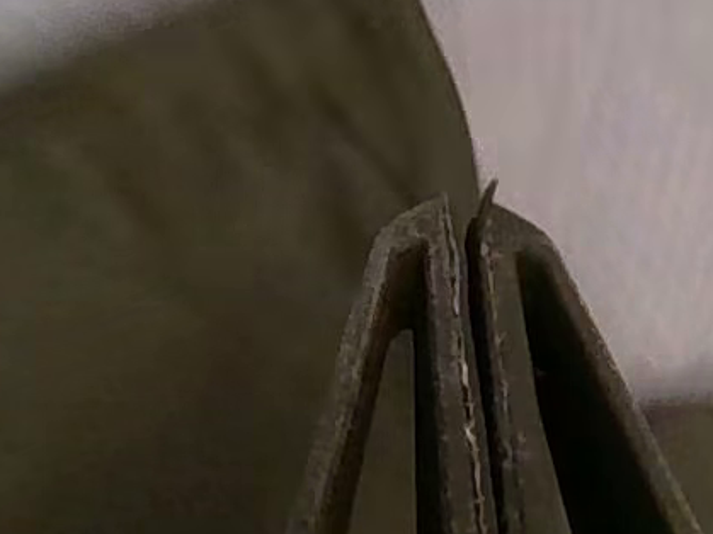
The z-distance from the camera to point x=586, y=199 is 23.3cm.
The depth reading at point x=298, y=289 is 21.0cm.
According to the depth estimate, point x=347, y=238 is 21.1cm from the camera.
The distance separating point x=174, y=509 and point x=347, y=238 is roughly 6.1cm.
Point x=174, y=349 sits 20.6cm from the camera.
